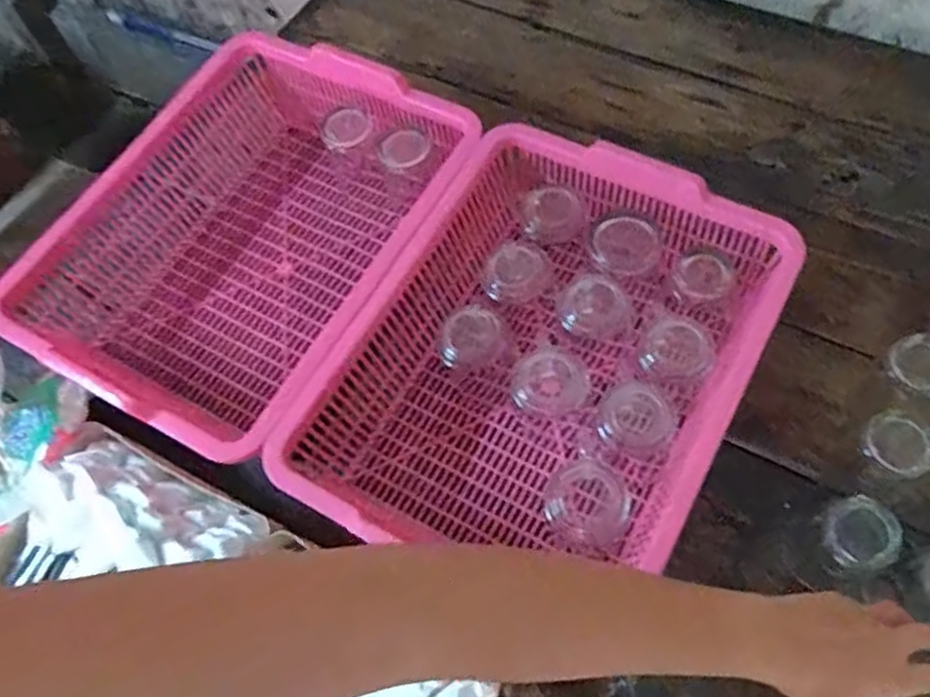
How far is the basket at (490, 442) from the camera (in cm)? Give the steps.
Edges: (602, 140), (418, 542)
Actual span ~ 38.5 cm
Apparent span = sqrt((602 - 418)**2 + (542 - 140)**2) = 442 px
Focal length ~ 680 px
Depth = focal length * actual span / apparent span = 680 * 38.5 / 442 = 59.2 cm
